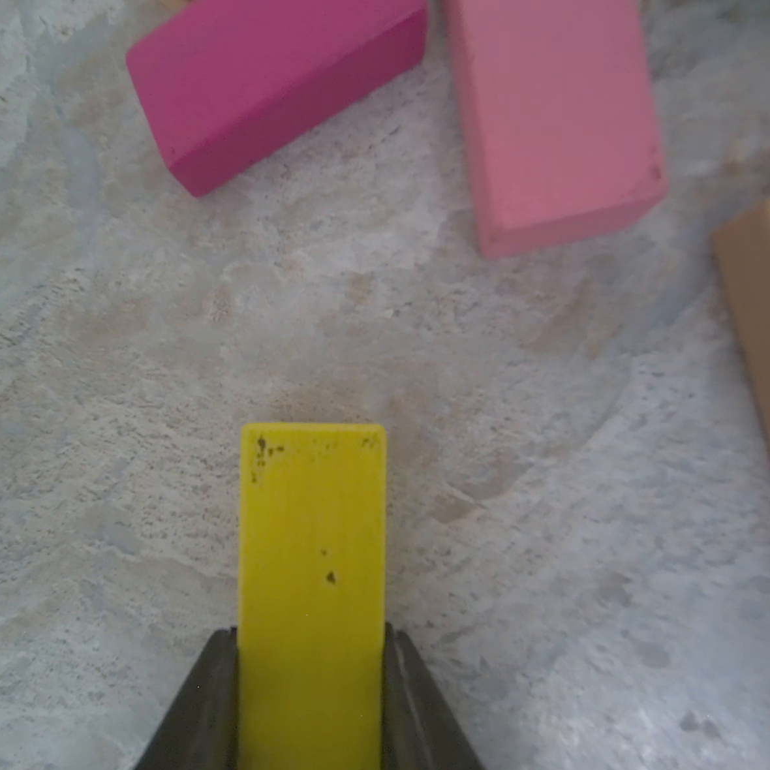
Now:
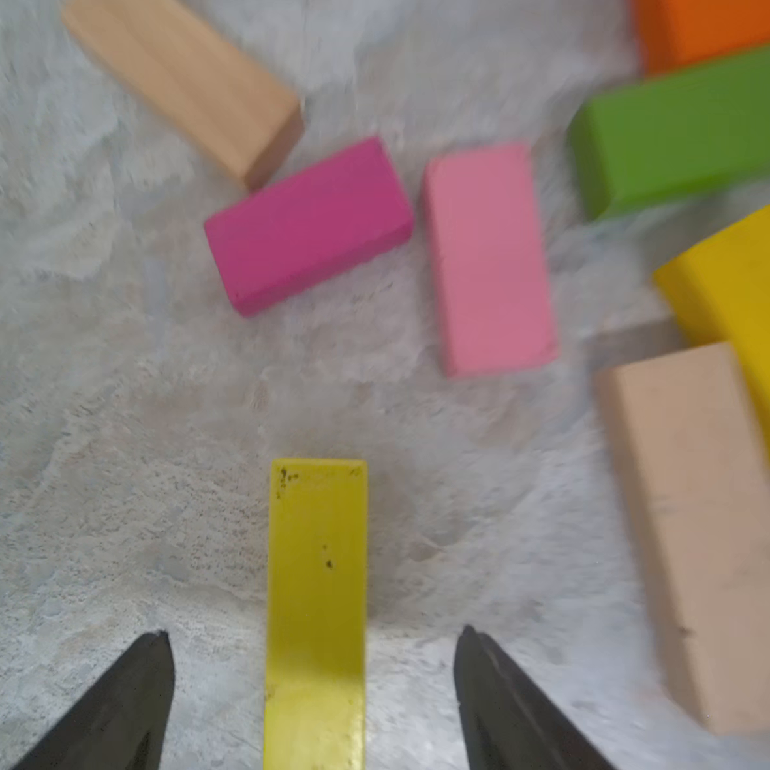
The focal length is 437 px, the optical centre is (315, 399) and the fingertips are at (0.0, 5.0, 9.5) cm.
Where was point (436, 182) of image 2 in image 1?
out of view
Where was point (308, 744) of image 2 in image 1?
out of view
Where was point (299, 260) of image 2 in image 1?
[259, 88]
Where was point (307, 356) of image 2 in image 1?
[283, 244]
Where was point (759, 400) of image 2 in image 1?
out of view
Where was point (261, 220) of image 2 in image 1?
[201, 38]
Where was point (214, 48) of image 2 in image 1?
out of view
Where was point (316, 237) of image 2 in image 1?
[282, 50]
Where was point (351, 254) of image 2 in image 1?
[331, 74]
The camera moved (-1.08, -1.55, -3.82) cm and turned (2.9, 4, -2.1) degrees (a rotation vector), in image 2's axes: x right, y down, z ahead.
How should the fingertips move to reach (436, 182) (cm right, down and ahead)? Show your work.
Match in image 1: out of view, so can't triangulate
Estimated depth ≈ 12.3 cm
Right of the camera ≈ 3.4 cm
Down from the camera ≈ -5.7 cm
From the fingertips = (right, down, depth) - fingertips = (3.4, -5.7, 12.3) - (0.0, 5.0, 9.5) = (3.4, -10.7, 2.8) cm
Would the fingertips close on that exact spot? no
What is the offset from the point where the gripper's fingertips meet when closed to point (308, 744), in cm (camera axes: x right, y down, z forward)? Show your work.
Match in image 1: out of view, so can't triangulate
Estimated depth ≈ 11.7 cm
Right of the camera ≈ -0.1 cm
Down from the camera ≈ 8.6 cm
From the fingertips = (right, down, depth) - fingertips = (-0.1, 8.6, 11.7) - (0.0, 5.0, 9.5) = (-0.1, 3.6, 2.2) cm
Would the fingertips close on that exact spot? no
